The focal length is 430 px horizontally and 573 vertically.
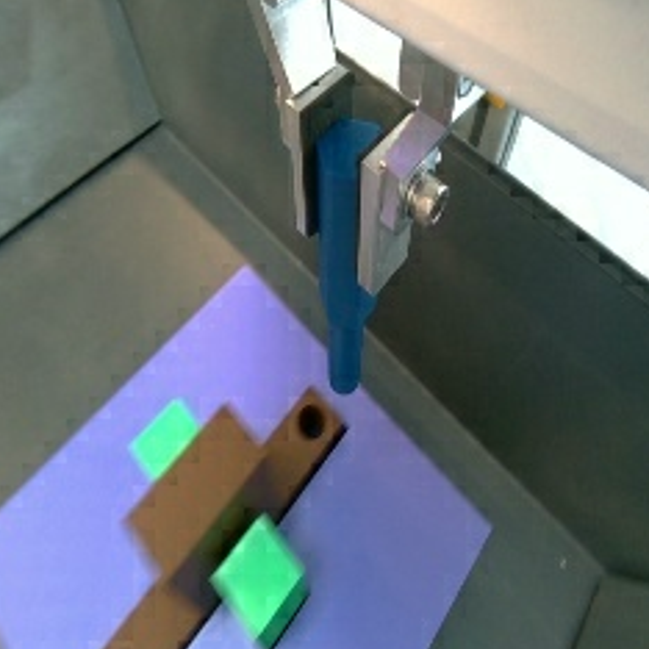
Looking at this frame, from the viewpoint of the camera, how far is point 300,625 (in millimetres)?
243

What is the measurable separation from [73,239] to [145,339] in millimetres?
127

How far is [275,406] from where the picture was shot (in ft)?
0.981

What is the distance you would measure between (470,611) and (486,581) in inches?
0.82

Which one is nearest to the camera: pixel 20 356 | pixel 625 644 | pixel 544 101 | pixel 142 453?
pixel 544 101

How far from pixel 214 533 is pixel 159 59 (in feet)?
1.342

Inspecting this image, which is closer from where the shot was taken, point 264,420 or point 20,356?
point 264,420

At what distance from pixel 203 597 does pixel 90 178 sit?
0.383 metres

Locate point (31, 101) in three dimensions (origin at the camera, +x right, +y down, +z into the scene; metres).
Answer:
(-0.297, -0.170, 0.437)

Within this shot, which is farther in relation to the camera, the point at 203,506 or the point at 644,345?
the point at 644,345

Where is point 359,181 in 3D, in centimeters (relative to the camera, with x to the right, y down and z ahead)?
(1.0, -3.0, 12.3)

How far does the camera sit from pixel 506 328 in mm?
297

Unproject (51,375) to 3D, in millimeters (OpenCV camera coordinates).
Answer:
(-233, 33, 367)

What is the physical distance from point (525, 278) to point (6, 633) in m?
0.344

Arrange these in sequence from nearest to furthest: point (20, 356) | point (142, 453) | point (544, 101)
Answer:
point (544, 101) < point (142, 453) < point (20, 356)

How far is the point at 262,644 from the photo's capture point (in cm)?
21.0

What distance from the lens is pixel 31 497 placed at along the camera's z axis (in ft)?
0.885

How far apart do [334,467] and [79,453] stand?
0.551ft

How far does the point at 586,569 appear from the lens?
30.9cm

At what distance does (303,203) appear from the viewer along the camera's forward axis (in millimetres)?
144

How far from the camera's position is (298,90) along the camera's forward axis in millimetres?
126

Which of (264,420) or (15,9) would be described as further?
(15,9)

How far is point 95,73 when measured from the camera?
467mm
